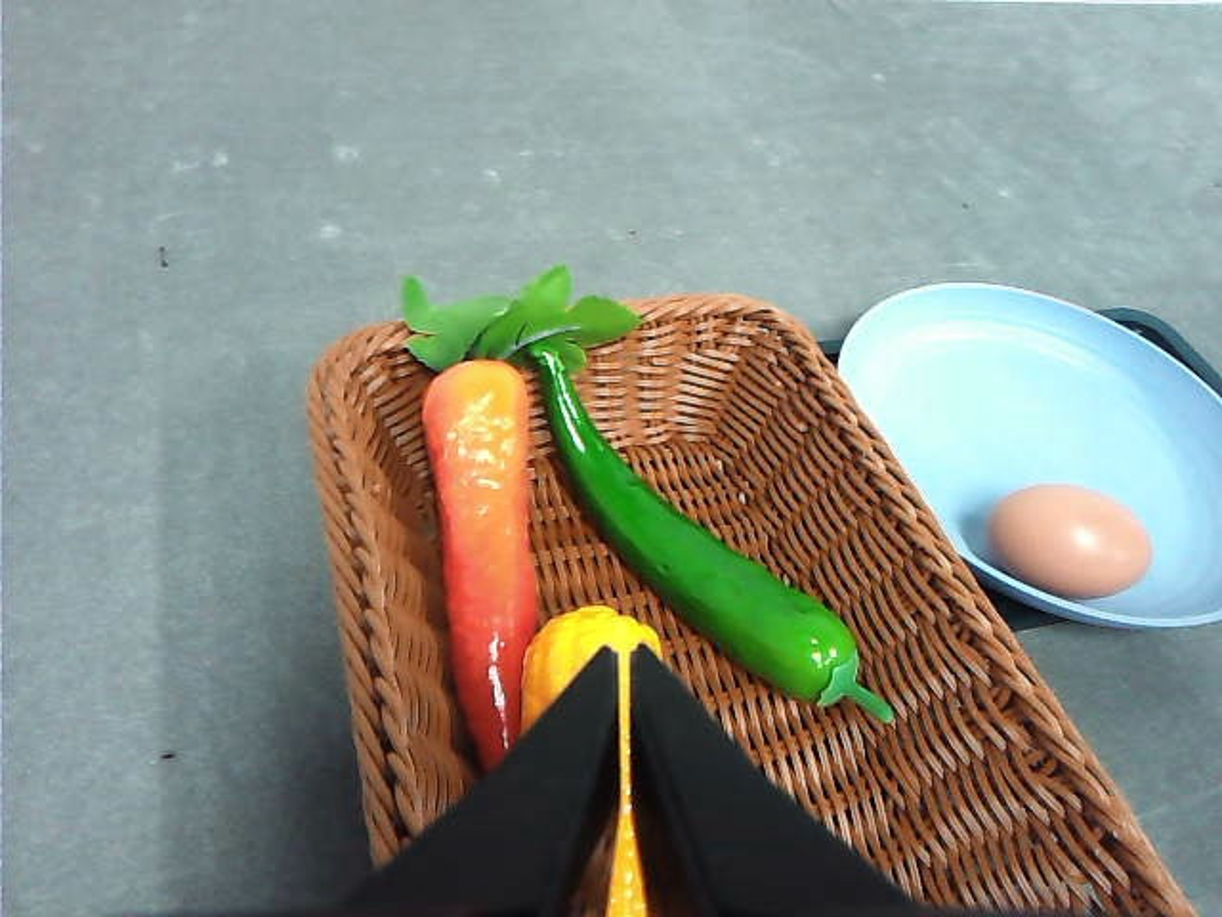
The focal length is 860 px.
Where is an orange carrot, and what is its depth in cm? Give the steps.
Pixel: (478, 434)
Opposite edges: (443, 565), (530, 561)
Size in the image = sqrt((530 - 443)^2 + (565 - 561)^2) = 87 px
Physical size: about 2.9 cm
Depth = focal length * physical size / size in the image = 860 * 2.9 / 87 = 28.7 cm
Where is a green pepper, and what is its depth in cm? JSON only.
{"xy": [774, 629], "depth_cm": 28.8}
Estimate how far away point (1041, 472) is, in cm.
41.7
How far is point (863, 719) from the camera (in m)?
0.302
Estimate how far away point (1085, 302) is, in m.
0.522
